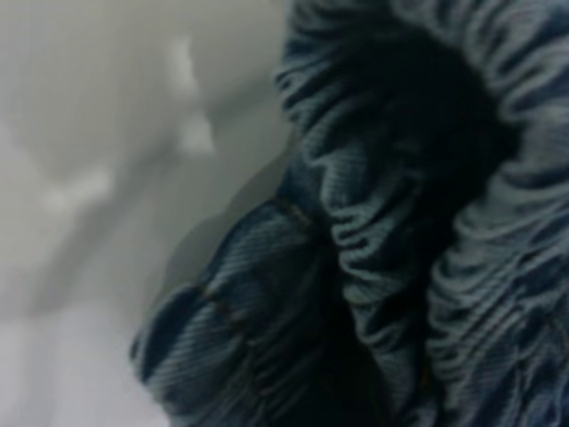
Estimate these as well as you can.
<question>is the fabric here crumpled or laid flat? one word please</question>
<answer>crumpled</answer>
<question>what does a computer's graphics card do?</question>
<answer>it handles the work of rendering images and video for the display.</answer>
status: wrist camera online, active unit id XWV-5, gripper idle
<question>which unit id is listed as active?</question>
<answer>the active unit id is XWV-5.</answer>
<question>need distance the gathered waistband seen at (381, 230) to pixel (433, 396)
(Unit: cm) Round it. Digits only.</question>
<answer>3</answer>
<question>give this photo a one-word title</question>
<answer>denim</answer>
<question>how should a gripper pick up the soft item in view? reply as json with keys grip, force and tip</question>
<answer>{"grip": "pinch a fold of the fabric", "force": "gentle but firm", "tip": "lift slowly so it doesn't slip or snag"}</answer>
